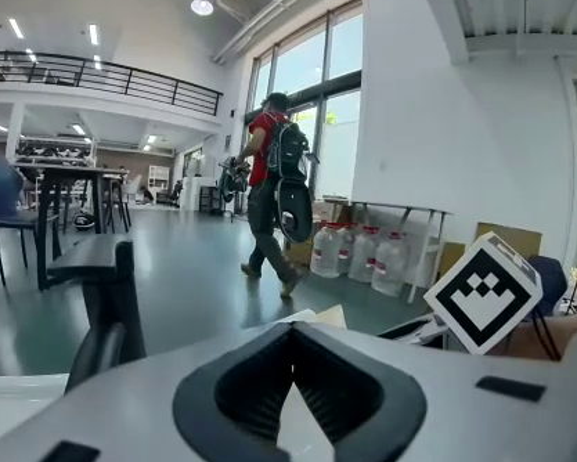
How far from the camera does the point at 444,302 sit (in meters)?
0.144

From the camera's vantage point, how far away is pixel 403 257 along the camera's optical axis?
64.33 inches

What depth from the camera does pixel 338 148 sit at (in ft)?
9.922

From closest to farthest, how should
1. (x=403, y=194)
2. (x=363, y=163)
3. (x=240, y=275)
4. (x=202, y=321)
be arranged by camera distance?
(x=202, y=321)
(x=240, y=275)
(x=403, y=194)
(x=363, y=163)

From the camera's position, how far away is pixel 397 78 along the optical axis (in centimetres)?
193.8

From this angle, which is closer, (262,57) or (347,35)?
(347,35)

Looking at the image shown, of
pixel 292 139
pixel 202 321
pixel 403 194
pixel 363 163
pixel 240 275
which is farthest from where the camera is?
pixel 363 163

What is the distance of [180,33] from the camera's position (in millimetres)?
3870

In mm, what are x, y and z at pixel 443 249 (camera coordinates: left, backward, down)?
(-1503, -1769, 201)

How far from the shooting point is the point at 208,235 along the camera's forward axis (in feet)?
9.592

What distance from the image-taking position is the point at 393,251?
164.6 centimetres

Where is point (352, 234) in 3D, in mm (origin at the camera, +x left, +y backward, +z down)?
(-626, -2009, 38)

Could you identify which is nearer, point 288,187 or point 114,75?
point 288,187

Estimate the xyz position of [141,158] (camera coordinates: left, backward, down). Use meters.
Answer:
(5.153, -6.143, -2.490)

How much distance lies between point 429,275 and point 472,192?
886 millimetres

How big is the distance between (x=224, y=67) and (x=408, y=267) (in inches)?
268.88

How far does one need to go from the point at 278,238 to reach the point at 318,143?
5.594 feet

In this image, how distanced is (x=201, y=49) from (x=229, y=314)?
6.789m

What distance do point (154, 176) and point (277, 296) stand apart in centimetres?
687.4

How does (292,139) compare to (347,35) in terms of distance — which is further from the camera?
(347,35)

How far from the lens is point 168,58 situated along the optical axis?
4001 millimetres

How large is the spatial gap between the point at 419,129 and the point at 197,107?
5.452 m

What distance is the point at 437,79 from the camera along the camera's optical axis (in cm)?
161.6
